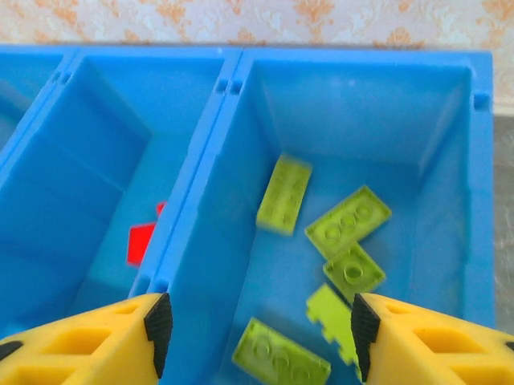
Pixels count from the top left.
estimated width of the lime green lego located at 277,214 - 0.03 meters
estimated width of the lime green brick located at 361,212 - 0.03 meters
the lime green lego located at 277,214 camera distance - 0.26 meters
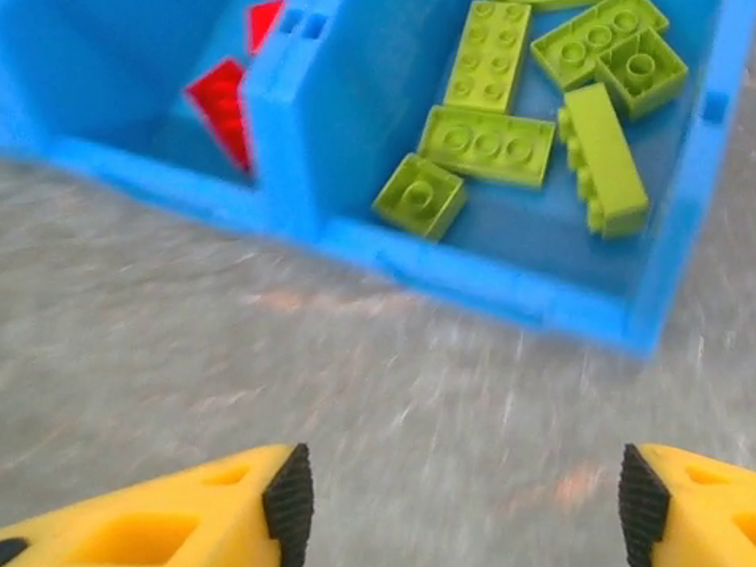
the lime green brick located at 483,145 camera distance - 0.31 meters
